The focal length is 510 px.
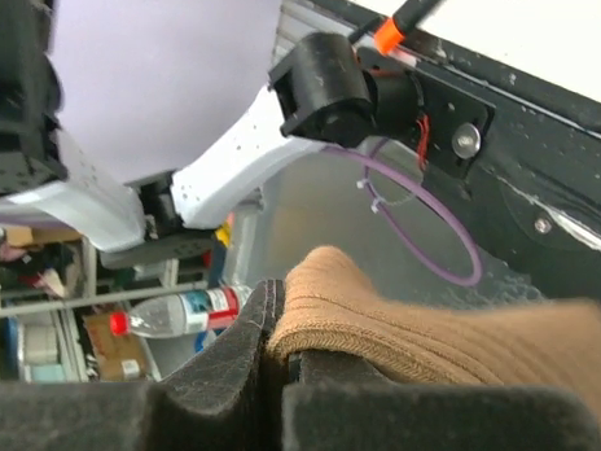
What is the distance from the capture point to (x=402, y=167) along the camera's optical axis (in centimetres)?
52.6

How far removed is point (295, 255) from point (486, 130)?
360mm

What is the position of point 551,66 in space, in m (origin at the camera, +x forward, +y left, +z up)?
(0.380, -0.191, 0.121)

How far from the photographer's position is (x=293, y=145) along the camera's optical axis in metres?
0.463

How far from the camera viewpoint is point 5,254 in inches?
83.16

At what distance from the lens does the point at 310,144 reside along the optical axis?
46.5cm

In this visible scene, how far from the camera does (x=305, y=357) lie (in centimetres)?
8.9

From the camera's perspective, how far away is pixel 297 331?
0.100 meters

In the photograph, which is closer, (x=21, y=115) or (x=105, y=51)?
(x=21, y=115)

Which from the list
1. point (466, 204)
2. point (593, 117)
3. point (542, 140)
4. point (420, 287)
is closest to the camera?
point (593, 117)

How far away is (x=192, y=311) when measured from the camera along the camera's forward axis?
785 mm

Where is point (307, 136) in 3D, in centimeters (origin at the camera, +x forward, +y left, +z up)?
(44.7, -0.6, 7.8)

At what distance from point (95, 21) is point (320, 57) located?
1.082 feet

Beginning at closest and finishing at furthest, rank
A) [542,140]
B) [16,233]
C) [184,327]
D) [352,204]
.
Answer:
[542,140]
[352,204]
[184,327]
[16,233]

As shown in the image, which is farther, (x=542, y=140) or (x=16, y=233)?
(x=16, y=233)

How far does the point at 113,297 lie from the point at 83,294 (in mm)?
140

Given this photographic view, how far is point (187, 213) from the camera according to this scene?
555 mm

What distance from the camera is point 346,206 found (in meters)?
0.616

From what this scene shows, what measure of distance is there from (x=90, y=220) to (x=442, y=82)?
1.187 feet

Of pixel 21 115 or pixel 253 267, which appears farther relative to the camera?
pixel 253 267

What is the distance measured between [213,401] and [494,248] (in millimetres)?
410

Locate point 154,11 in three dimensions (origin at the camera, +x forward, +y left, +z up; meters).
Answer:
(0.625, 0.179, 0.263)

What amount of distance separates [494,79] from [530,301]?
0.620 feet
